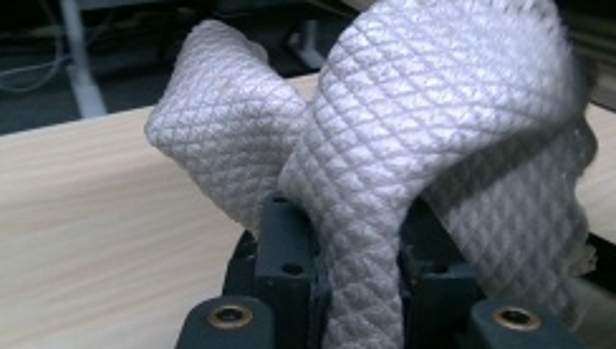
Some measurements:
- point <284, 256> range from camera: 0.083 metres
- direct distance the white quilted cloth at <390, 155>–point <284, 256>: 0.024 metres
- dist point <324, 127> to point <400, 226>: 0.021 metres
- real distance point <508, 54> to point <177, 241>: 0.270 metres
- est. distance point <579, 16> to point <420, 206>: 0.046 metres
